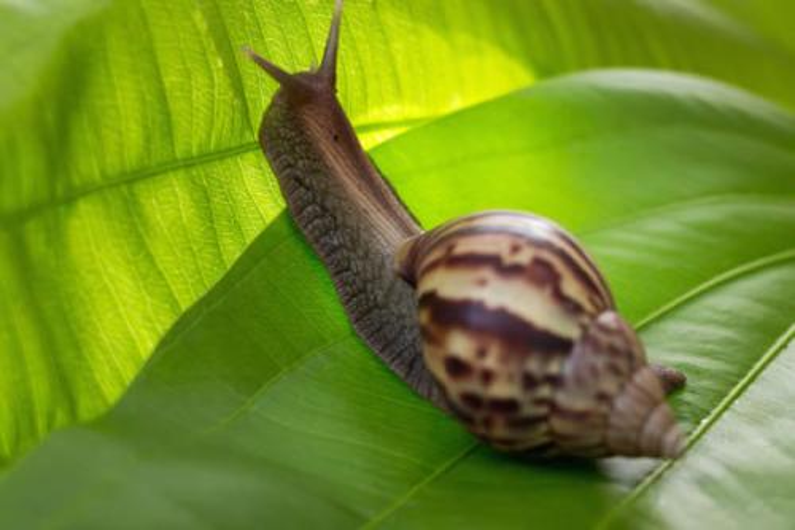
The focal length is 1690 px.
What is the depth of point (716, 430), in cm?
31.3
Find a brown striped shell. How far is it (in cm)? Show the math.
Location: (531, 342)
Opposite edges: (426, 234), (646, 454)
Span in the image = √((646 - 426)² + (454 - 234)²) = 311 px
Actual span ≈ 5.6 cm
Depth = focal length · actual span / span in the image = 1690 · 5.6 / 311 = 30.4 cm
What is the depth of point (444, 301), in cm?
31.3
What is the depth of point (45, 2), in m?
0.320
